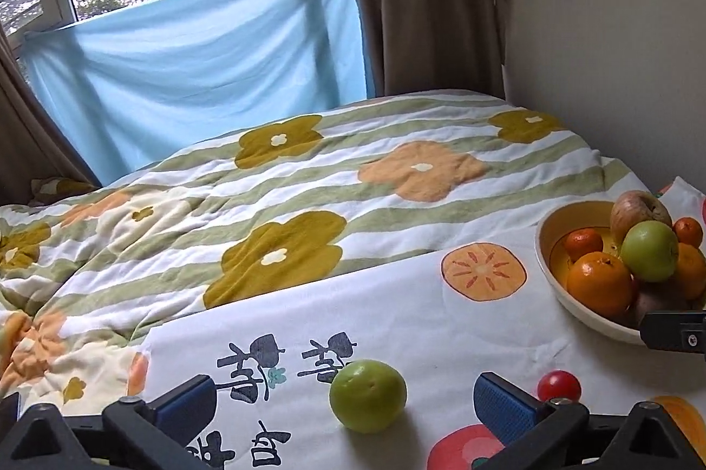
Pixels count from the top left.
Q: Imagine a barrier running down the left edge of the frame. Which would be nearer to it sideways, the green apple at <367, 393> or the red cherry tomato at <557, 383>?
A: the green apple
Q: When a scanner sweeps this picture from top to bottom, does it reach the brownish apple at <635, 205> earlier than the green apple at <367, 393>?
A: yes
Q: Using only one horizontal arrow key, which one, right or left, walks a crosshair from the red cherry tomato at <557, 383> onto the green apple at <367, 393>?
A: left
